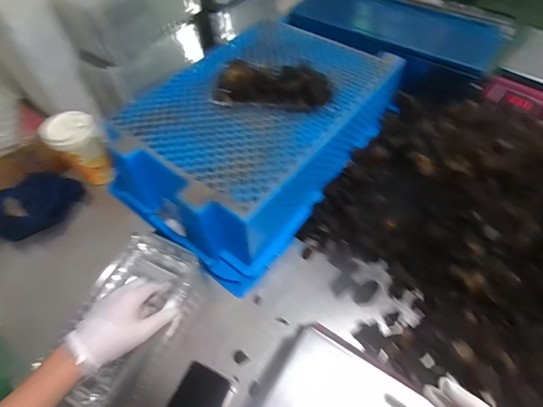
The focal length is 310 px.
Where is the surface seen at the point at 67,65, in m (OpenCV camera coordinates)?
(-0.468, -0.318, 0.720)

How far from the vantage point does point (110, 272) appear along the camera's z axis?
503 millimetres

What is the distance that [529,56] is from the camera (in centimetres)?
72.0

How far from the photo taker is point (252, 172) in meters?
0.510

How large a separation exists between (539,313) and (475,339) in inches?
3.56

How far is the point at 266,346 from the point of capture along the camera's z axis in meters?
0.505

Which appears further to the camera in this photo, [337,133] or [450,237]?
[337,133]

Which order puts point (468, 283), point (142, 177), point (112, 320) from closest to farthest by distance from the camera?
1. point (112, 320)
2. point (468, 283)
3. point (142, 177)

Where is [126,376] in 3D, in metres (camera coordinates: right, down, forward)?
(-0.198, 0.237, 0.429)

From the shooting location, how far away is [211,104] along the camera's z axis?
0.596 meters

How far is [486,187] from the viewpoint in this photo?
0.466m

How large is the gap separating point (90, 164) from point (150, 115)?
0.605 feet

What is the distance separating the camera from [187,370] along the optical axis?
48.4 centimetres

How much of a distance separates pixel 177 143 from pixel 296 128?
21.2 cm

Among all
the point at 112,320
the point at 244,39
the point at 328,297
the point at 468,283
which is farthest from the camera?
the point at 244,39

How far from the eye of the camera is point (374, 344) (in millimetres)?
501

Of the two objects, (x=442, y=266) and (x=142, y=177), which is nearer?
(x=442, y=266)

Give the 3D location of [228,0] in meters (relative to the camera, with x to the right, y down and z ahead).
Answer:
(-0.100, -0.475, 0.732)

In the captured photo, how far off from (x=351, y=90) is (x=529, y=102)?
45.3 cm

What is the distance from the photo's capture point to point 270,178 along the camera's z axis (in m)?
0.500

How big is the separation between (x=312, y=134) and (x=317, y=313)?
1.018 feet

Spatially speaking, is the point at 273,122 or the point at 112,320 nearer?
the point at 112,320

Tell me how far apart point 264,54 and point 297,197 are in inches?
13.20
